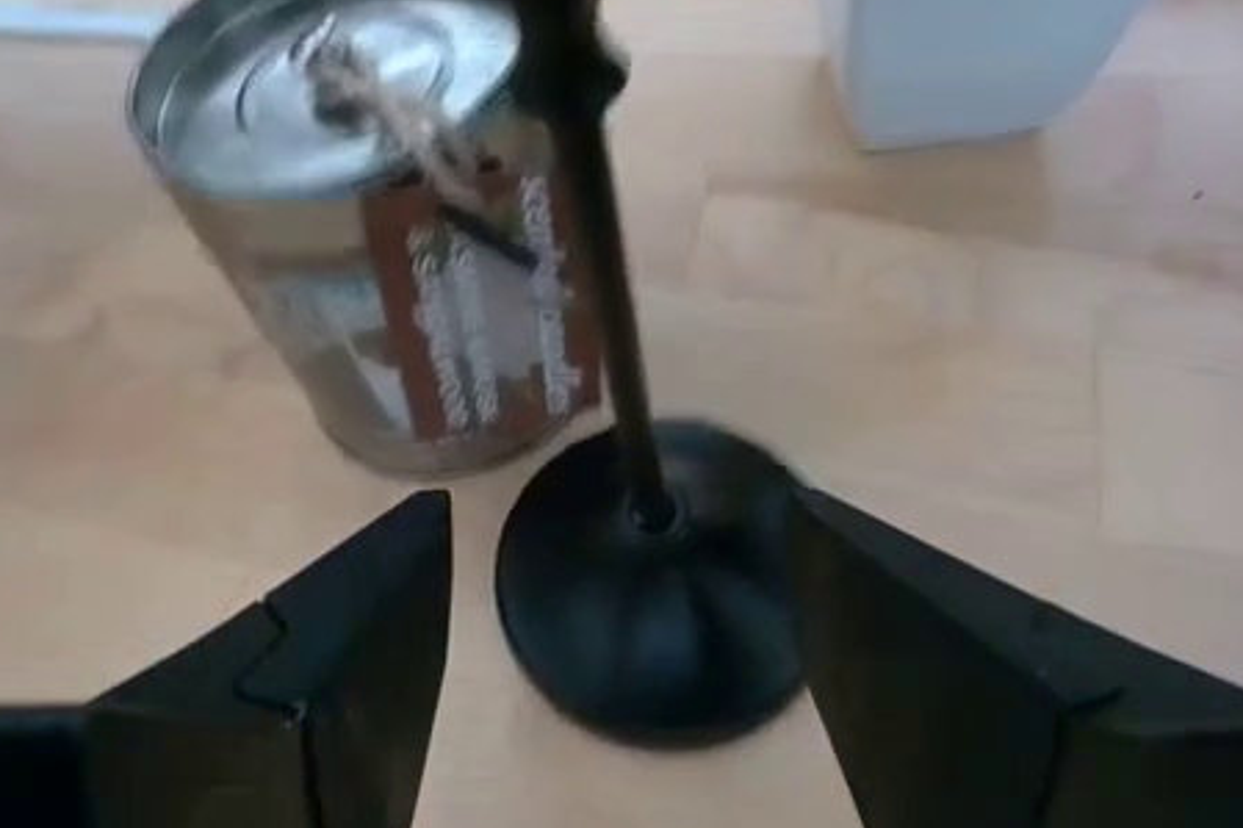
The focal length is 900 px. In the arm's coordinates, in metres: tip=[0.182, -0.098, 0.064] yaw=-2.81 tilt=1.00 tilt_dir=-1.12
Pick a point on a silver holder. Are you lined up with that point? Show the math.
Silver holder: at (372, 198)
Where the gripper would land if lowered vertically: (652, 694)
Gap right in the image ≈ -0.032 m
Gap up in the image ≈ 0.053 m
Image right, in the arm's axes = (cos(yaw), sin(yaw)) = (cos(-2.81), sin(-2.81)) = (-0.946, -0.326)
Image up, in the arm's axes = (-sin(yaw), cos(yaw)) = (0.326, -0.946)
Move = gap right × image right + gap up × image up = -0.032 × (-0.946, -0.326) + 0.053 × (0.326, -0.946) = (0.048, -0.040) m
Target = tip + move = (0.182, -0.098) + (0.048, -0.040) = (0.230, -0.138) m
Length of the move = √(0.048² + (-0.040)²) = 0.062 m
Lined up (within 0.02 m)? 0.062 ≥ 0.02, so no
